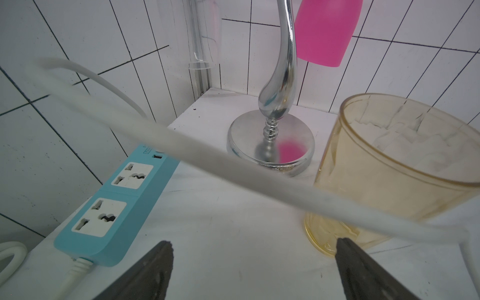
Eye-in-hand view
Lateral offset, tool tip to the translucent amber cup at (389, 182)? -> 0.068 m to the right
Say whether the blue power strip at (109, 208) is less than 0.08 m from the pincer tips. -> No
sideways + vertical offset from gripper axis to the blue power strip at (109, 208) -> 0.139 m to the left, 0.036 m down
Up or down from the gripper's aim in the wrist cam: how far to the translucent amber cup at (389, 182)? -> 0.039 m up
